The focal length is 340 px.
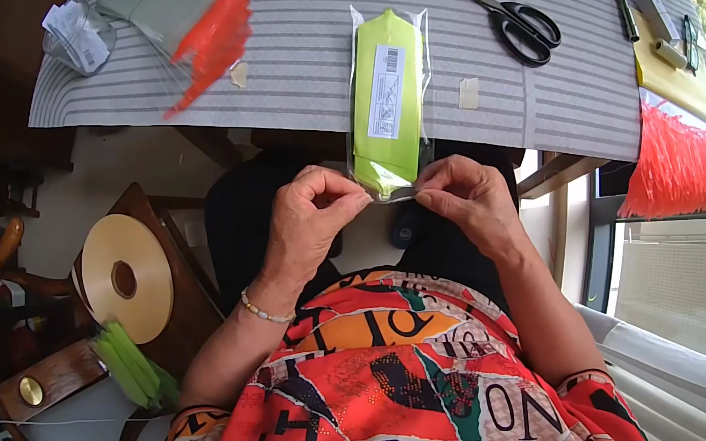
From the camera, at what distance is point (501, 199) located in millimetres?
292

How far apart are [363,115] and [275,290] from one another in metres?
0.18

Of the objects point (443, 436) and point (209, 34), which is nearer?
point (443, 436)

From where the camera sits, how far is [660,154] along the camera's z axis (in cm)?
29.6

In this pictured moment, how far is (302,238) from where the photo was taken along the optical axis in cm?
29.0

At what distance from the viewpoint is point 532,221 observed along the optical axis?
3.483 ft

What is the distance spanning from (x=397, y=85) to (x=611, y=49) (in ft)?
1.03

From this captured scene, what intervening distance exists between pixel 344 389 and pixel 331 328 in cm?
10.2

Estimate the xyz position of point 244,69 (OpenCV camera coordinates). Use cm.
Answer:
(-11.9, -15.7, 32.4)

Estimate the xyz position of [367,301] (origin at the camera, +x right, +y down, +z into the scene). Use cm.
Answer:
(1.5, 8.7, 35.6)

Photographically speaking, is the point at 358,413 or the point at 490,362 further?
the point at 490,362

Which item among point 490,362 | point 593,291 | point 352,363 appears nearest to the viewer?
point 490,362

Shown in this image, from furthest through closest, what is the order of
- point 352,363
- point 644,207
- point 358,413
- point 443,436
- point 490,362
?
point 644,207
point 352,363
point 490,362
point 358,413
point 443,436

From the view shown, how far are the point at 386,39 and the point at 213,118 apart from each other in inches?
7.93

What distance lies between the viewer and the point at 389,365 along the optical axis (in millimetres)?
263

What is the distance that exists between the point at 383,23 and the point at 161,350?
2.468 ft

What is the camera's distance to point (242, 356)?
11.87 inches

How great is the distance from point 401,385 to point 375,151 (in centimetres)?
21.6

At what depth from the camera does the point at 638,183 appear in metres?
0.32

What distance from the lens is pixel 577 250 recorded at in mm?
984

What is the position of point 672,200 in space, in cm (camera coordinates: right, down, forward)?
(43.9, -1.1, 31.1)

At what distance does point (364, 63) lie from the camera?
31.0cm

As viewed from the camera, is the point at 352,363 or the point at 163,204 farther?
the point at 163,204
